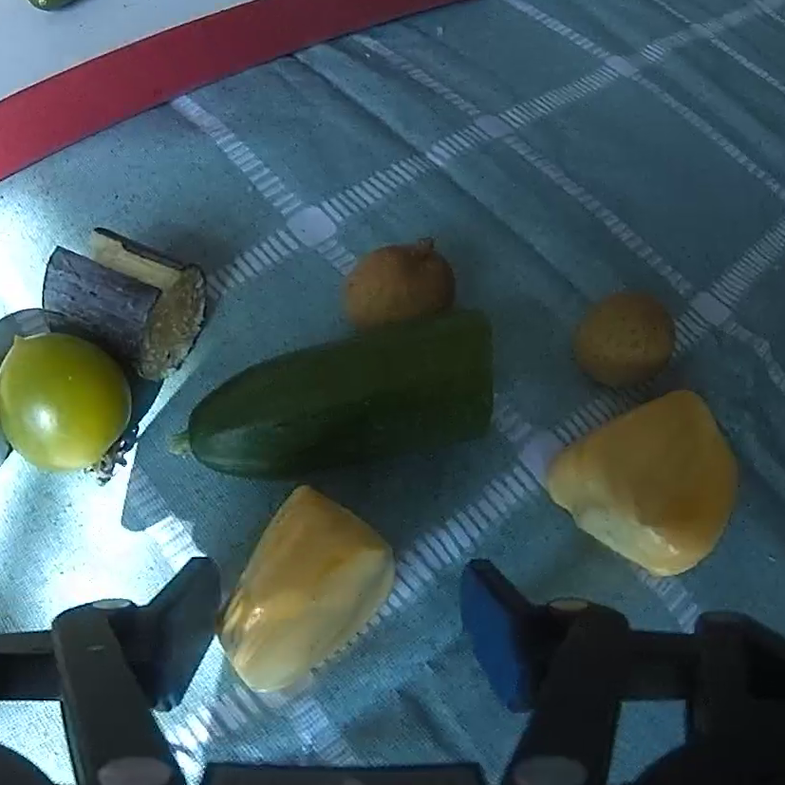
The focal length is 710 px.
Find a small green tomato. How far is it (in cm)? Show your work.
Pixel: (63, 400)
Edge pixels: (63, 333), (63, 470)
Span in the image = 470 - 333 = 137 px
Actual span ≈ 3.4 cm
Depth = focal length × actual span / span in the image = 710 × 3.4 / 137 = 17.6 cm
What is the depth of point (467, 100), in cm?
26.2
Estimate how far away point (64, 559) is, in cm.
16.9
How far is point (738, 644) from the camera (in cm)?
8.3
